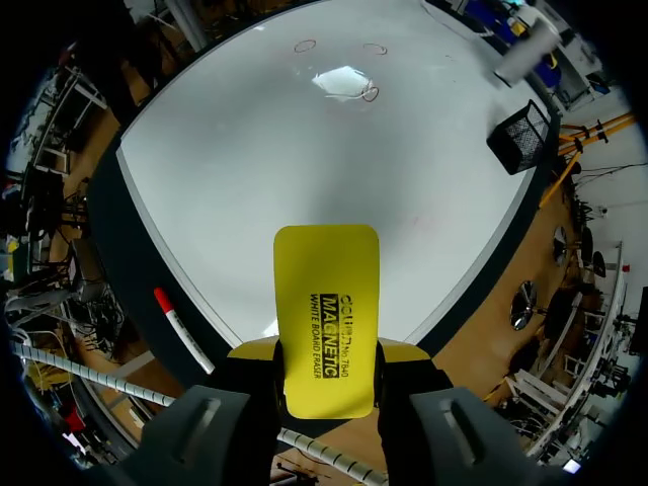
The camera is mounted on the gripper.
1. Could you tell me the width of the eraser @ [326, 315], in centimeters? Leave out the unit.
4.4
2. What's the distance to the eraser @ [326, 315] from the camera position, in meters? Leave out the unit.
0.087
